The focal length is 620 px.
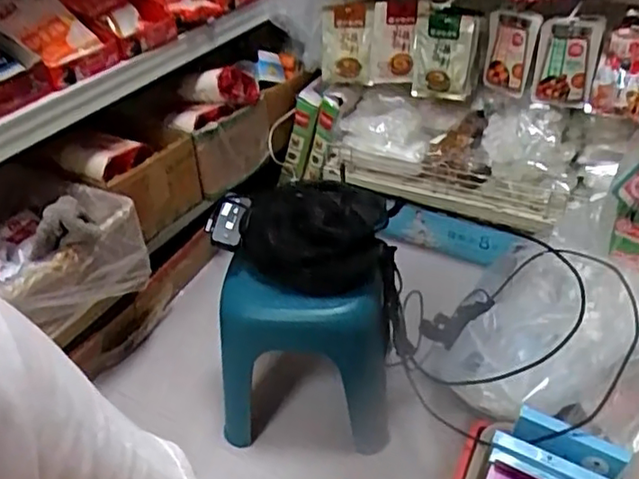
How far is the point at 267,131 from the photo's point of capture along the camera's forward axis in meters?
1.460

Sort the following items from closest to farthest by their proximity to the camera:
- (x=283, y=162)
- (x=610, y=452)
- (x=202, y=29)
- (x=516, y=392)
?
(x=610, y=452) < (x=516, y=392) < (x=202, y=29) < (x=283, y=162)

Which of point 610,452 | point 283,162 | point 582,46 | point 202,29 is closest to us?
point 610,452

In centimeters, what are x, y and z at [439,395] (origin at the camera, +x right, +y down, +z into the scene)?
(21.1, 27.4, 109.4)

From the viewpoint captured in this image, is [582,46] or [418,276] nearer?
[582,46]

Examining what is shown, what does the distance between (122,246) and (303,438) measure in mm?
465

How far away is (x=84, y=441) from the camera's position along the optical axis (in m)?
0.259

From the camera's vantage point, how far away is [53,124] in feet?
4.054

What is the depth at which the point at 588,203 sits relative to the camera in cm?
117.7

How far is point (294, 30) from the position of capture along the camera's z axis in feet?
4.501

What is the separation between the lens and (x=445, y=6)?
1132 mm

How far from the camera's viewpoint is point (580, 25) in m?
1.066

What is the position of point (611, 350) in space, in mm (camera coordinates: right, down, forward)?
(417, 159, 891)

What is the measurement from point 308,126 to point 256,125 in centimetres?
14.3

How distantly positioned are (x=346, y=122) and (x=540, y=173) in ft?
1.416

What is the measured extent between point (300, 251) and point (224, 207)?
143 mm

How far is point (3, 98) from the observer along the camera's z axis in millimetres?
933

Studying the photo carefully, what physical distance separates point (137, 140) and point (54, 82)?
211 millimetres

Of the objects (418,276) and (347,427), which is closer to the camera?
(347,427)

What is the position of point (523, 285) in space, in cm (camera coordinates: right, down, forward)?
(35.1, 8.0, 107.4)

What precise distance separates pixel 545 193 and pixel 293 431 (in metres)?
0.683

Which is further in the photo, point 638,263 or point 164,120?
point 164,120

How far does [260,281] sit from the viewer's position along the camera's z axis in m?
0.997
